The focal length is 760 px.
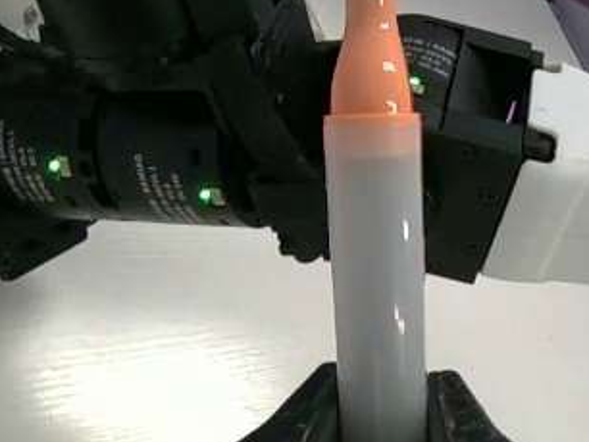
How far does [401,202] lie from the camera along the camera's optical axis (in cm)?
10.5

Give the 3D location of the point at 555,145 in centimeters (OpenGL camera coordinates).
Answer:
(7.8, 2.3, -22.1)

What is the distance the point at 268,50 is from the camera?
0.230 m

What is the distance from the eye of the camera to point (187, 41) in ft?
0.751

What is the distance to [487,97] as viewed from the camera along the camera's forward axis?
0.240 meters

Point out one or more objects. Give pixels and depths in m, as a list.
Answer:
- uncapped marker (376, 193): 0.104 m

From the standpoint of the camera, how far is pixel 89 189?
27.4cm

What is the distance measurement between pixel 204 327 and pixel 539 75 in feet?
0.841

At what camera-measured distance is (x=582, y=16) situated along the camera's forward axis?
3.166 ft

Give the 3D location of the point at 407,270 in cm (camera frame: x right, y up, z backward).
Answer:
(1.6, -0.7, -10.7)

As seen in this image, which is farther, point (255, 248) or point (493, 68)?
point (255, 248)

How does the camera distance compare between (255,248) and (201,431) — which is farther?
(255,248)

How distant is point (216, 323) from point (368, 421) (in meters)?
0.336

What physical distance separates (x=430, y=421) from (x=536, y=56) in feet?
0.587

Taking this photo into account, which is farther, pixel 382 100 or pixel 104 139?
pixel 104 139

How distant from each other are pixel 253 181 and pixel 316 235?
2.6cm

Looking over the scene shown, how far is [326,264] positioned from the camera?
50.7 cm

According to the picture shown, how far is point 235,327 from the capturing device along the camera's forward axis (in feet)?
1.461
